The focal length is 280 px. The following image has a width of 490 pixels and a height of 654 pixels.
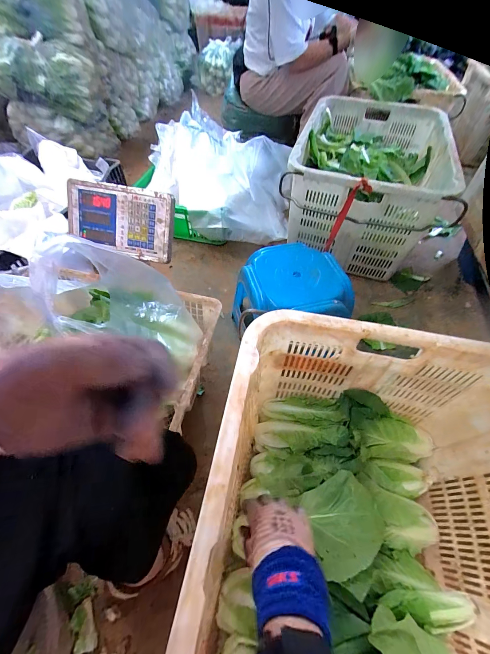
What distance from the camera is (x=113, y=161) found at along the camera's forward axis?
1.00m

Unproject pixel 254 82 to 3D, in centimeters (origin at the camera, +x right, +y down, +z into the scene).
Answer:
(4.6, -117.0, 131.8)

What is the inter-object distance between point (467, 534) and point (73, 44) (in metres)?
2.00

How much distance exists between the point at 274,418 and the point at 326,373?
0.16 meters

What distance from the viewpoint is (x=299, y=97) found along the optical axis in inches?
49.65

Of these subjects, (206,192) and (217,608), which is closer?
(217,608)

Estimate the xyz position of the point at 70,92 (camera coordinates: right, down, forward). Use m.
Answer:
(-0.735, -0.987, 1.160)

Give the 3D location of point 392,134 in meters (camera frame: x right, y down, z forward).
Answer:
(0.618, -0.807, 1.156)

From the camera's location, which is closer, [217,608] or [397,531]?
[217,608]

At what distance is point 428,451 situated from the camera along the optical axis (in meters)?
0.59

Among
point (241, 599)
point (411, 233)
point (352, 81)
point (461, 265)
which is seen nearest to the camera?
point (241, 599)

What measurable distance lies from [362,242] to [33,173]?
3.648 feet

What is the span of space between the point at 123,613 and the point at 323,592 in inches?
18.19

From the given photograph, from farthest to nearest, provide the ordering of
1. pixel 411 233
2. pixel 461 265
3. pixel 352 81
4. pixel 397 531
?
pixel 352 81 → pixel 461 265 → pixel 411 233 → pixel 397 531

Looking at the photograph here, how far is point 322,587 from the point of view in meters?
0.28

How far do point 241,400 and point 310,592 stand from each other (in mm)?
202

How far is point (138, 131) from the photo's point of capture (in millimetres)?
1647

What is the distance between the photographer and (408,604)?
1.439 feet

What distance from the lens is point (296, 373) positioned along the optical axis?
576 mm

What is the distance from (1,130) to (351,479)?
1.92 meters

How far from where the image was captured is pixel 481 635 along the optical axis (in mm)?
432

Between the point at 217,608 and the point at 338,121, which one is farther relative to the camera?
the point at 338,121

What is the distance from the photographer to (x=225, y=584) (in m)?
0.45
